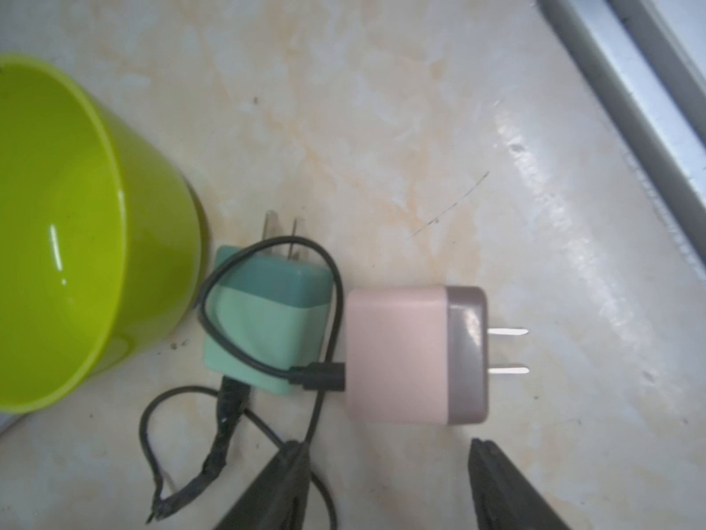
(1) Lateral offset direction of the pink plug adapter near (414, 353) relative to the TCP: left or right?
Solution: right
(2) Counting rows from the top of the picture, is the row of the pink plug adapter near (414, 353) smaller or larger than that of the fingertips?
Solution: smaller
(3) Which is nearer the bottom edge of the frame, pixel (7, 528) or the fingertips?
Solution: pixel (7, 528)
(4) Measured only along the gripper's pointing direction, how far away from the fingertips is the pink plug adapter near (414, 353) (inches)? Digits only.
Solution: 0.4
